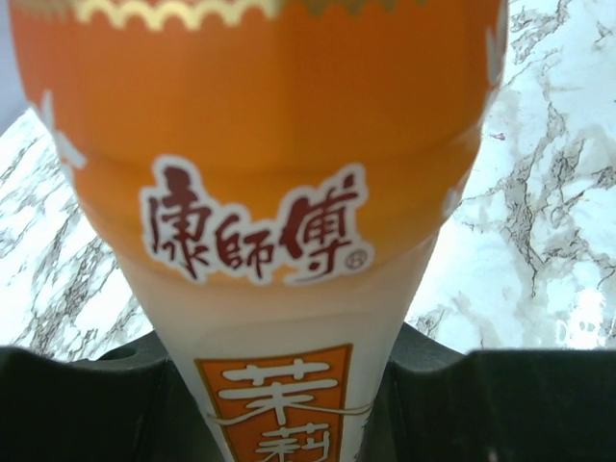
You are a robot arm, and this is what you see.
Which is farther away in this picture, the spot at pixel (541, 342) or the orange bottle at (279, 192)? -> The spot at pixel (541, 342)
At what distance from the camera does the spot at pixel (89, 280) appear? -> 33 cm
